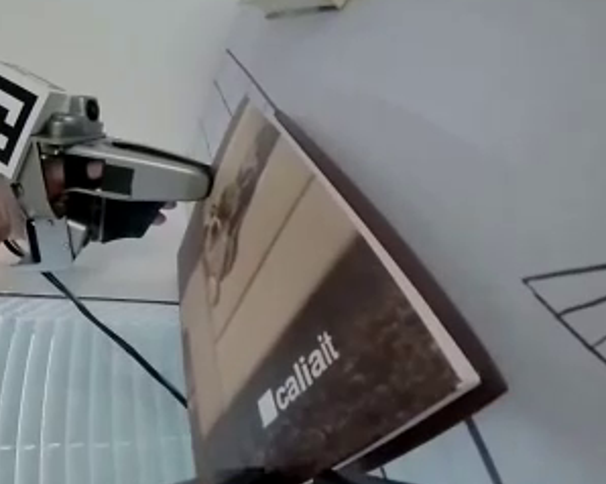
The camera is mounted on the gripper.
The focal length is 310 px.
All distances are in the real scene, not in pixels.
Measured point to point, the spot at (334, 92) and the spot at (476, 428) are 8.1 in apart.
In this photo, of the spot at (448, 245) and the spot at (39, 450), the one closer to the camera is the spot at (448, 245).
Measured from the camera, the spot at (334, 92) is 8.0 in away.
Of the spot at (57, 428) and the spot at (96, 283), the camera is farther from the spot at (96, 283).
The spot at (476, 428) has a depth from the camera of 3.6 in.
The distance of the spot at (25, 401) from the spot at (57, 428) is about 1.8 in.
The direct distance between the spot at (448, 245) and the spot at (96, 283) works out to 13.8 in.
